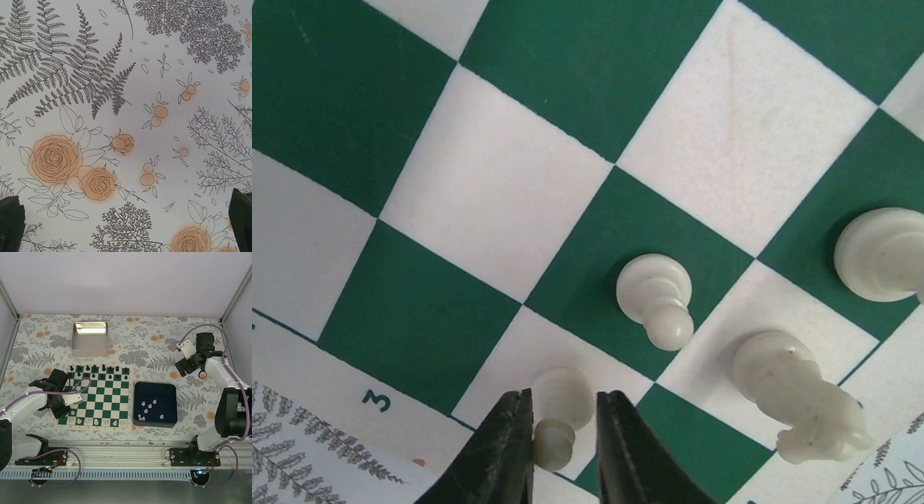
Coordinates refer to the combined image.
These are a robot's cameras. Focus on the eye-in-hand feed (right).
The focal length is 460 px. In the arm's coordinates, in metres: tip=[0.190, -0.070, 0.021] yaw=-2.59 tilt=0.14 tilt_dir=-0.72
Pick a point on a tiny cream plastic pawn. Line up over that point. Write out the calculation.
Tiny cream plastic pawn: pixel (560, 422)
Going straight down, the gripper lands at: (564, 414)
Offset right in the image: about -0.001 m
Offset up in the image: about 0.001 m
Image right, in the arm's axes = (cos(yaw), sin(yaw)) = (cos(-2.59), sin(-2.59)) = (-0.852, -0.524)
Image up, in the arm's axes = (-sin(yaw), cos(yaw)) = (0.524, -0.852)
Move = offset right * image right + offset up * image up = -0.001 * (-0.852, -0.524) + 0.001 * (0.524, -0.852) = (0.001, 0.000) m
Target = tip + move = (0.190, -0.070) + (0.001, 0.000) = (0.191, -0.070) m
Length of the move = sqrt(0.001^2 + 0.000^2) = 0.001 m
Lined up already (within 0.02 m)? 0.001 < 0.02, so yes
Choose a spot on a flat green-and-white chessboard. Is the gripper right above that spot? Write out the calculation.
Flat green-and-white chessboard: pixel (475, 189)
Going straight down, the gripper lands at: (564, 414)
Offset right in the image: about -0.019 m
Offset up in the image: about 0.046 m
Image right, in the arm's axes = (cos(yaw), sin(yaw)) = (cos(-2.59), sin(-2.59)) = (-0.852, -0.524)
Image up, in the arm's axes = (-sin(yaw), cos(yaw)) = (0.524, -0.852)
Move = offset right * image right + offset up * image up = -0.019 * (-0.852, -0.524) + 0.046 * (0.524, -0.852) = (0.040, -0.029) m
Target = tip + move = (0.190, -0.070) + (0.040, -0.029) = (0.230, -0.099) m
Length of the move = sqrt(0.040^2 + (-0.029)^2) = 0.049 m
Lined up (within 0.02 m)? 0.049 >= 0.02, so no
